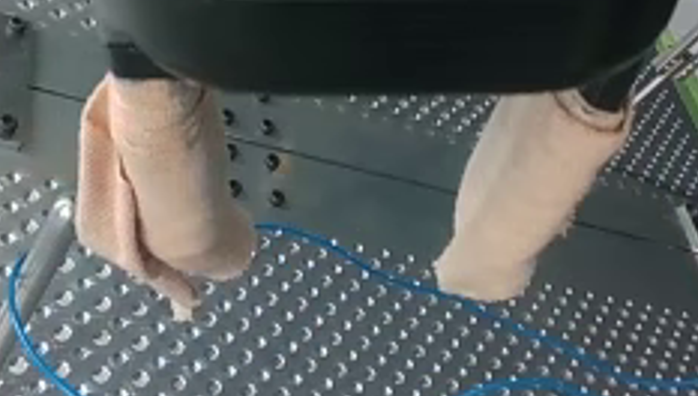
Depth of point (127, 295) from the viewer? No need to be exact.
19 inches

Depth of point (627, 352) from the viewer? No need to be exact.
26 inches

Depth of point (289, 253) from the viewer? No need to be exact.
22 inches

